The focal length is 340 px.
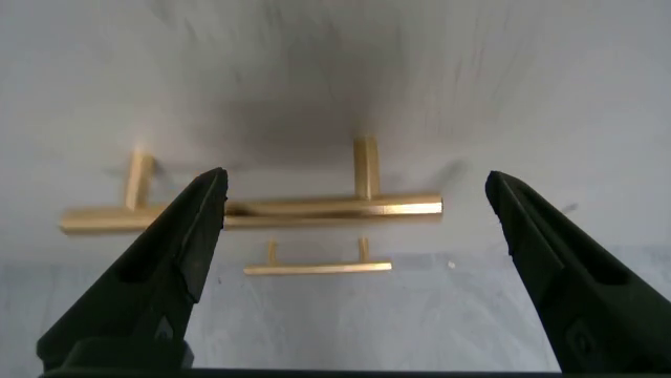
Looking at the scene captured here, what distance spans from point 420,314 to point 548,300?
1.463ft

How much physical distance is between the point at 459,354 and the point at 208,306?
387 millimetres

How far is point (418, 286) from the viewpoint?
51.7 cm

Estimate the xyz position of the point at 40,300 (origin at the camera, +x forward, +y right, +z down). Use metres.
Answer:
(0.573, -0.489, 0.190)

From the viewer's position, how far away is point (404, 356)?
497mm

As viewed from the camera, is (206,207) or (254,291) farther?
(254,291)

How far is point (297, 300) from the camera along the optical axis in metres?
0.534

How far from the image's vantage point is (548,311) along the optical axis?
0.320ft

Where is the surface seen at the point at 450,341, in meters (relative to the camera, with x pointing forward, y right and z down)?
(0.495, 0.171, 0.224)

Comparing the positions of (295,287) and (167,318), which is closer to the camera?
(167,318)

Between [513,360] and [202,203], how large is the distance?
533mm

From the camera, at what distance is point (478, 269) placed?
513 mm

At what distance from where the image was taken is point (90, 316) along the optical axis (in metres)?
0.071

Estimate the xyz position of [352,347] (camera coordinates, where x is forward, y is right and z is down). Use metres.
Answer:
(0.508, 0.030, 0.237)

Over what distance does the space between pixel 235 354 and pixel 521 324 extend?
0.426 metres

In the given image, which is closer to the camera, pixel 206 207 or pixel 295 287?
pixel 206 207

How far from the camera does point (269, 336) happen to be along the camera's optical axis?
52.5 cm

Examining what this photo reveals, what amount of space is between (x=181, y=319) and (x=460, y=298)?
48.9cm

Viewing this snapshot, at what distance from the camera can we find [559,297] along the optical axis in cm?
9.2

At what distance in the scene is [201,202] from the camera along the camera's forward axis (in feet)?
0.353

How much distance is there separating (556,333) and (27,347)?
2.458 feet
